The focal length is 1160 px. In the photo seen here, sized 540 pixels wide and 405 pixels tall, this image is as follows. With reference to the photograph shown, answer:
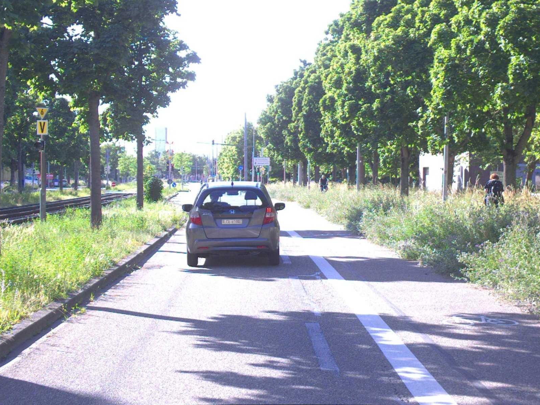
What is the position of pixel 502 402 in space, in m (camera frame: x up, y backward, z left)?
(-1.39, -8.10, -1.63)

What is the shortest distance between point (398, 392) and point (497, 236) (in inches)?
375

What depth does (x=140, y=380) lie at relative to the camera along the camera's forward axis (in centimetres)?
900

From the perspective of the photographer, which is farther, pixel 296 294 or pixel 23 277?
pixel 296 294

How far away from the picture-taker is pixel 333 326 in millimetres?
12368

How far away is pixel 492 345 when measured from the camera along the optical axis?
10.8 metres

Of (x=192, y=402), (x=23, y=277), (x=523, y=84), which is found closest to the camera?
(x=192, y=402)

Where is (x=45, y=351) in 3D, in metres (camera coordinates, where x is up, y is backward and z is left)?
(-1.34, -10.49, 2.03)

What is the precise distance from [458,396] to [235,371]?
2078 millimetres

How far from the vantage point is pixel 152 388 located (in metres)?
8.67

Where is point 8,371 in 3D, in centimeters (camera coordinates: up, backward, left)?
(-137, -949, 214)

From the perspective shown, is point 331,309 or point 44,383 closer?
point 44,383

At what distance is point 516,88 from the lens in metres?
26.8

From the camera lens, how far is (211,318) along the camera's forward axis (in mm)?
12974

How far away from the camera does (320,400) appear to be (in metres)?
8.24

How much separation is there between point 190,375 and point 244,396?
990mm

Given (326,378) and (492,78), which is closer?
(326,378)

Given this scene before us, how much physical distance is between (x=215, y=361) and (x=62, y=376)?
4.65 feet

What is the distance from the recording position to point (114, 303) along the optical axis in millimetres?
14685

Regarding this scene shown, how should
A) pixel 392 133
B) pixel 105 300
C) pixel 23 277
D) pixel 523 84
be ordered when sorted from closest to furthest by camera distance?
pixel 23 277 < pixel 105 300 < pixel 523 84 < pixel 392 133

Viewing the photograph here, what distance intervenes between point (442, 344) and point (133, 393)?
3.59 meters

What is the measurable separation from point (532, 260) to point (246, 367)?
6.49 metres

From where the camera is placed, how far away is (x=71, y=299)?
13724mm
